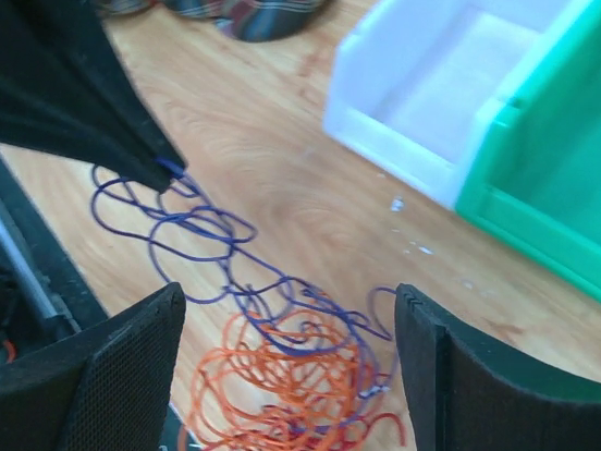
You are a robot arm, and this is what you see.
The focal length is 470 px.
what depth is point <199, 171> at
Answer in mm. 427
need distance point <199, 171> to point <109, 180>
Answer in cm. 10
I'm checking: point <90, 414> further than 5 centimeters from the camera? yes
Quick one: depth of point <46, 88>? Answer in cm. 14
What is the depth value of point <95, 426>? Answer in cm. 8
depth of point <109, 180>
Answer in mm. 462
